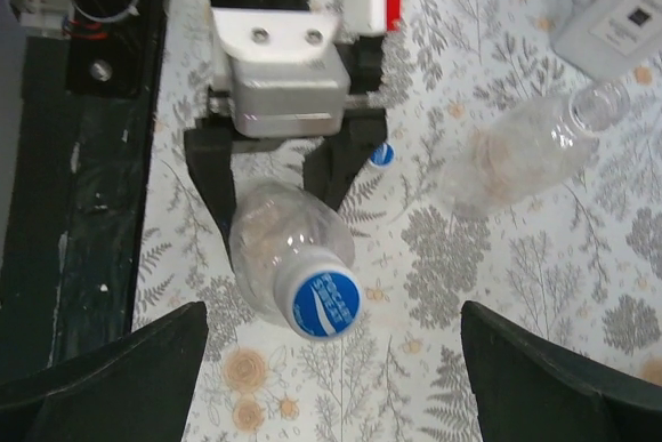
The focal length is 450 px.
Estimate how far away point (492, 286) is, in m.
0.446
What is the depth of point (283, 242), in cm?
19.3
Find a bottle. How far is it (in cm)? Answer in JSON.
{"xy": [307, 272], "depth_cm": 15.6}
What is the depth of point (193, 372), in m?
0.135
